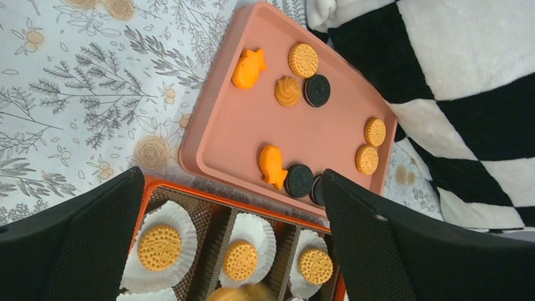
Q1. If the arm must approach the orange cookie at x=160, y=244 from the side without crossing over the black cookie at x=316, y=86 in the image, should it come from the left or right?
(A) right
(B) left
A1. (B)

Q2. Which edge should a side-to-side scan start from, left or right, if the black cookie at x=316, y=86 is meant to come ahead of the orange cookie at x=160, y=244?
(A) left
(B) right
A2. (B)

